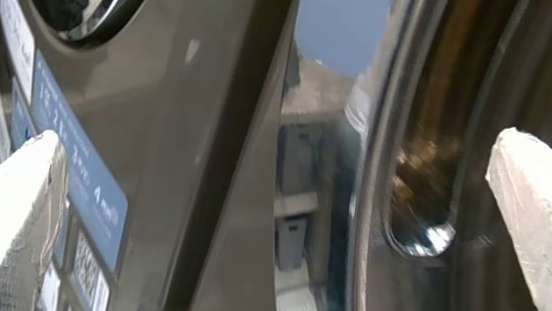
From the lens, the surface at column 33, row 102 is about twenty-six inches away.
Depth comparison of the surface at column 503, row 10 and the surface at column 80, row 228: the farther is the surface at column 80, row 228.
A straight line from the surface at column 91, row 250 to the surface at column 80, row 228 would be one inch long.
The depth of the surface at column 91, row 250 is twenty-two inches.
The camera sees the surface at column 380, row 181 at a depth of eight inches.
